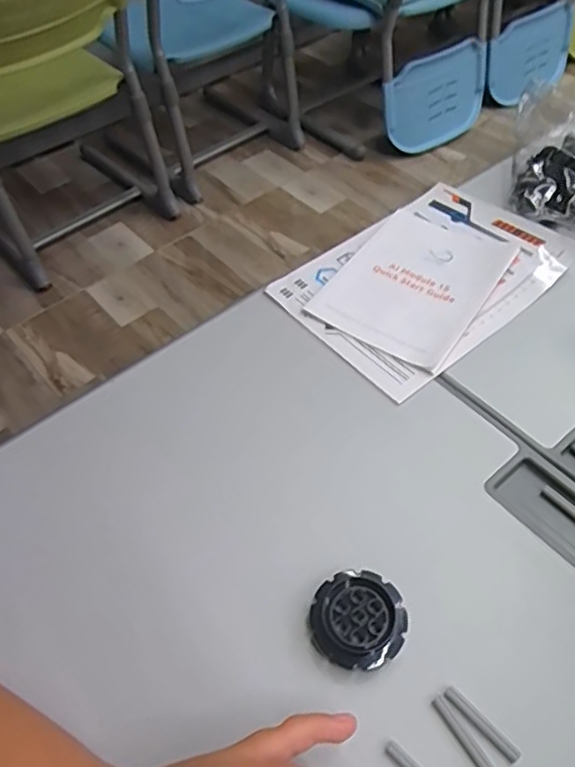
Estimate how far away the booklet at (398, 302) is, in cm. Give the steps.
Edges: (458, 227), (376, 349)
True span: about 11.4 cm
Apparent span = sqrt((458 - 376)^2 + (349 - 227)^2) = 147 px
Focal length: about 600 px
Distance = focal length * true span / apparent span = 600 * 11.4 / 147 = 46.5 cm
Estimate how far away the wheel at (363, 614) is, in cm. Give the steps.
Edges: (362, 569), (362, 671)
True span: about 5.3 cm
Apparent span = 671 - 569 = 102 px
Distance = focal length * true span / apparent span = 600 * 5.3 / 102 = 31.2 cm
